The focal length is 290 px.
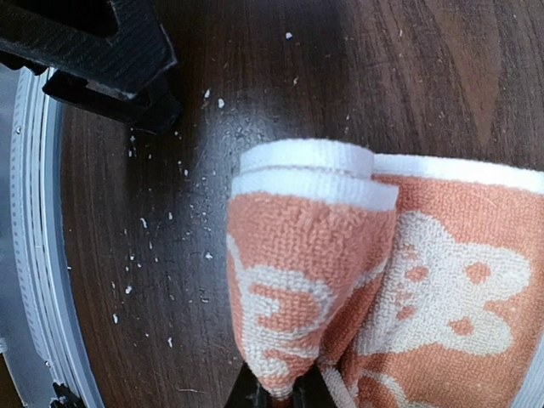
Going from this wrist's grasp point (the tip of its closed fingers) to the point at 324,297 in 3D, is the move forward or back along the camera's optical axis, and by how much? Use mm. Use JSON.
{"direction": "back", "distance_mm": 30}

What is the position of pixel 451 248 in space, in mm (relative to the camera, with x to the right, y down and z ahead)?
(55, 14, 78)

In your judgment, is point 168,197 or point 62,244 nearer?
point 168,197

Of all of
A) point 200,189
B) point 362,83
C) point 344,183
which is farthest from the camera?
point 200,189

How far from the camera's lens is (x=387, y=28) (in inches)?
3.57

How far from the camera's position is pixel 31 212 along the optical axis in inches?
8.66

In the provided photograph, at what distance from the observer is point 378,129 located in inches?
3.75

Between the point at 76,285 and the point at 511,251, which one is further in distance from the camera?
the point at 76,285

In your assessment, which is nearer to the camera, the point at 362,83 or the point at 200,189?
the point at 362,83

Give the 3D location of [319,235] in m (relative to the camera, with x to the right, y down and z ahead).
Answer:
(0.009, 0.007, 0.061)

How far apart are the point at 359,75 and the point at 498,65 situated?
55 millimetres

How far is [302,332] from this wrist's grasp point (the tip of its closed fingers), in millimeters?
39

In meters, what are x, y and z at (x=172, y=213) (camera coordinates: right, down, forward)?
(-0.050, 0.006, 0.135)

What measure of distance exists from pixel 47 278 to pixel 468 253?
0.319 m

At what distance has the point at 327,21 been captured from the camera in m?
0.100

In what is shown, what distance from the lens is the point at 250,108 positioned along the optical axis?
0.115 metres

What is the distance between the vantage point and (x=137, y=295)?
15.1 centimetres

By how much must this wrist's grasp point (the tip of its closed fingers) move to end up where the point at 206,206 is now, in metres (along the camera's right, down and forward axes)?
(-0.033, -0.053, 0.034)

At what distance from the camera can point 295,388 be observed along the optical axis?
67mm

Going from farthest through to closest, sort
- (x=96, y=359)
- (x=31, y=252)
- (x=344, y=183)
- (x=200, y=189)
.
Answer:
1. (x=31, y=252)
2. (x=96, y=359)
3. (x=200, y=189)
4. (x=344, y=183)

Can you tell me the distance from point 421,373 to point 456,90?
0.100 m

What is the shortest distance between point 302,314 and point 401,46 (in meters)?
0.096

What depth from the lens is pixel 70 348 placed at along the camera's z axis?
8.09 inches

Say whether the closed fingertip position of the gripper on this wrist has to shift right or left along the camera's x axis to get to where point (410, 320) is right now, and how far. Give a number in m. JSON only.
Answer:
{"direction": "right", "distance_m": 0.043}

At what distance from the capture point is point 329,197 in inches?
2.45

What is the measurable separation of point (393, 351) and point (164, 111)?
139 millimetres

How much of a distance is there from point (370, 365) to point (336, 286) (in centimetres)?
4.9
